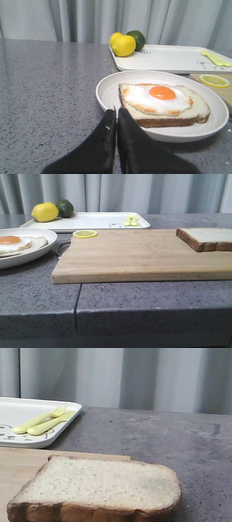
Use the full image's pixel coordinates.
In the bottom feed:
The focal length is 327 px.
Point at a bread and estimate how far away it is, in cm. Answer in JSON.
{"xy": [99, 491], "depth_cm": 28.5}
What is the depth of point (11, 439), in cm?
48.3
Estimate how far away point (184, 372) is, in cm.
71.1
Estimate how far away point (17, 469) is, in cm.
35.7
